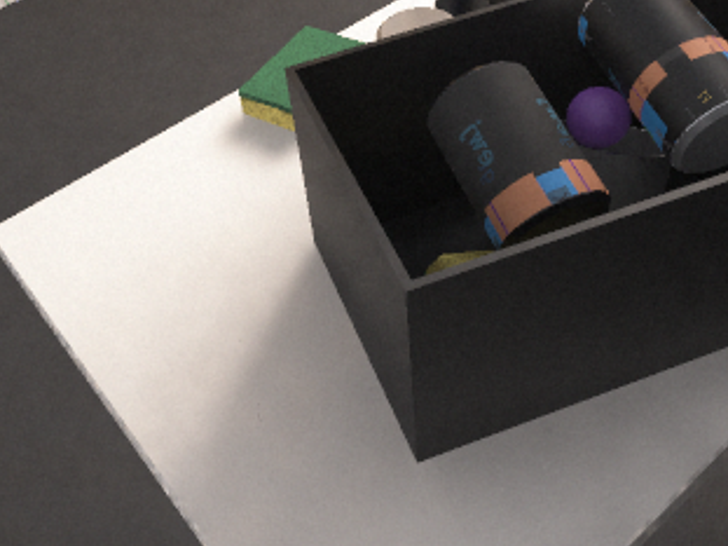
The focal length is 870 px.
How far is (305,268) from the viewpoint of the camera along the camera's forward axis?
2.183 ft

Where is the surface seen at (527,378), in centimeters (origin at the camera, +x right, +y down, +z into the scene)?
(9.5, 6.1, 53.3)

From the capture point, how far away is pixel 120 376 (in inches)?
24.18

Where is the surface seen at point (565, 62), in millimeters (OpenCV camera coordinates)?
(146, -154, 633)

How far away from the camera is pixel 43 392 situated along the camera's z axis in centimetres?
166.8

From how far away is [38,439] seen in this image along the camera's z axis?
1.604 meters

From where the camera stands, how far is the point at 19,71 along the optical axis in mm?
2356

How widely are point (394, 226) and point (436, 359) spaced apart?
0.712ft

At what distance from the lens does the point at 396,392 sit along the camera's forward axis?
0.546 metres

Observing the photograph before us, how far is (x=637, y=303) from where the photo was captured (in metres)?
0.516

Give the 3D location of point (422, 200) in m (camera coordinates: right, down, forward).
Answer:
(0.045, -0.057, 0.686)

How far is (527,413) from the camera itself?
1.853 ft

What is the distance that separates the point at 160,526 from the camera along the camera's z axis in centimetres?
148.6
